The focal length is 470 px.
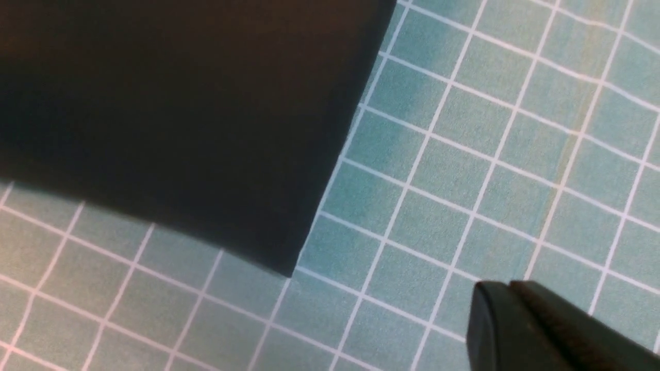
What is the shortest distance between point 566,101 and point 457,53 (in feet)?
0.27

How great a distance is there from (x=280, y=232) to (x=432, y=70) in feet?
0.50

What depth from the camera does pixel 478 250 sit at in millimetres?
310

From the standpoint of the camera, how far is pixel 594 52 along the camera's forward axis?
0.33m

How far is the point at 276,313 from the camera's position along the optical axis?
30.1 centimetres

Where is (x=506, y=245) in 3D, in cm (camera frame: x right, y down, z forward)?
(11.1, 3.4, 31.1)

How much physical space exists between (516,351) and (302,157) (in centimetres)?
23.9

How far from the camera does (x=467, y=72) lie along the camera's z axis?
12.74 inches

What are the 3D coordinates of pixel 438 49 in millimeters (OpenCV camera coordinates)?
(69, -100, 324)

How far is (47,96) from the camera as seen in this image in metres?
0.31

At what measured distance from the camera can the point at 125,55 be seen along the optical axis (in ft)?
1.02

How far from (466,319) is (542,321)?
22.6 cm

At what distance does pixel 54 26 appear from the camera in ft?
1.01

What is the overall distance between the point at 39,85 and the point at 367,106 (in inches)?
8.49

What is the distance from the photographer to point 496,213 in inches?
12.34

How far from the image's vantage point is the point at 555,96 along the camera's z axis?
1.062 feet

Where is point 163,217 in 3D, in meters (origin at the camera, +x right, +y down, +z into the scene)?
(-0.114, 0.015, 0.303)

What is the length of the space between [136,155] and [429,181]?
0.19m
